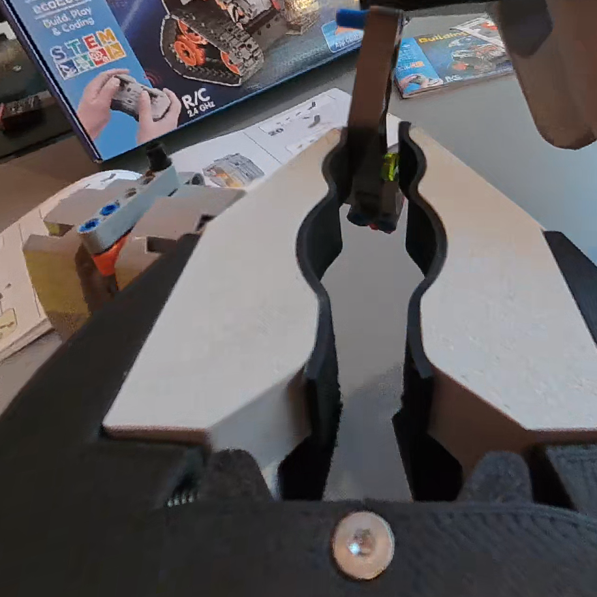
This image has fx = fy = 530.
viewer distance to point column 189, row 516: 6.1 centimeters
which nearer point column 165, row 308 or point column 347, row 153: point column 165, row 308
sensor-to-point column 256, row 180 distance: 37.1 centimeters
farther from lens, point column 374, row 444 or point column 251, row 14: point column 251, row 14
point column 111, row 191 z-depth: 18.2 centimeters
